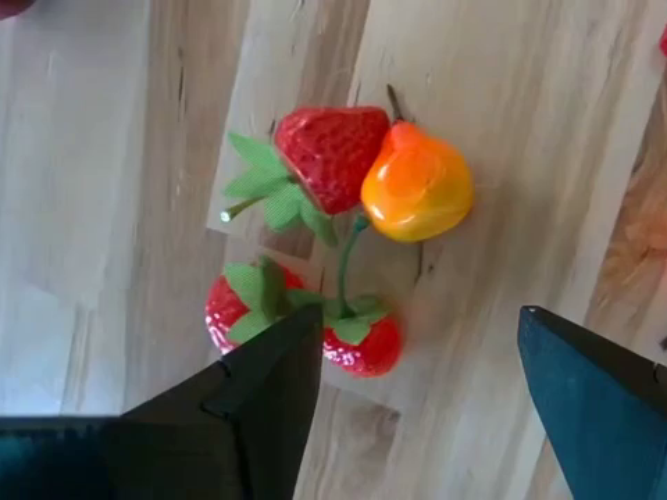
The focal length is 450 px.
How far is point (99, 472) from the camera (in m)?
0.04
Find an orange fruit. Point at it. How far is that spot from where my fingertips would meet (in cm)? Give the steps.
Where the fingertips would meet: pixel (419, 332), depth ≈ 11.0 cm
Orange fruit: pixel (416, 190), depth ≈ 11.3 cm
Forward = object depth - fingertip depth = 11.3 - 11.0 = 0.3 cm
Right of the fingertips ≈ -0.1 cm
Down from the fingertips ≈ -3.5 cm
Straight-line distance = √(forward² + right² + down²) = √(0.3² + (-0.1)² + (-3.5)²) = 3.5 cm
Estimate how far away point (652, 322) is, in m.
0.12
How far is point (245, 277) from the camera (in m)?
0.13
